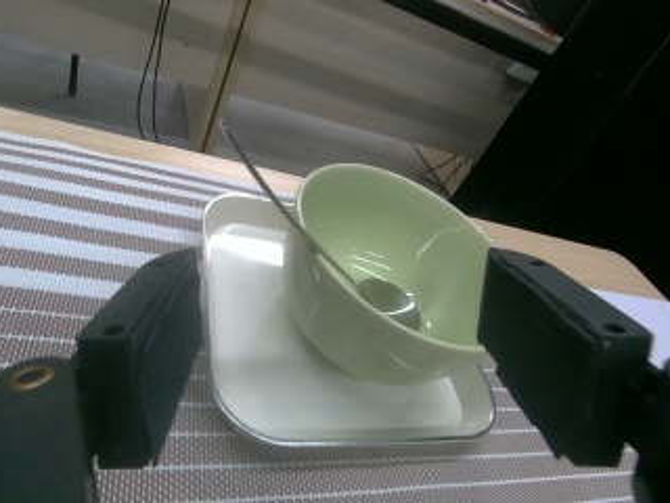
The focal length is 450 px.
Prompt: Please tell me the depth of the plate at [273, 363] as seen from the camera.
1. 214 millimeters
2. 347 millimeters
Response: 1

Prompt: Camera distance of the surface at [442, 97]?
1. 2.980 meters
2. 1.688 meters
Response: 2

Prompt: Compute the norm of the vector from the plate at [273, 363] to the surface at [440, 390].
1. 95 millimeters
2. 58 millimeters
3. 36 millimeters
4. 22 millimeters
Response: 1

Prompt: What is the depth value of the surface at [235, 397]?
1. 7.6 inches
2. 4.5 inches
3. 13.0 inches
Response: 1

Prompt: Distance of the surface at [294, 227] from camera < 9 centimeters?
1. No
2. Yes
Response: 1

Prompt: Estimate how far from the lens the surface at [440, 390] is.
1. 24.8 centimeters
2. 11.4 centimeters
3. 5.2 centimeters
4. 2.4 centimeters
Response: 1

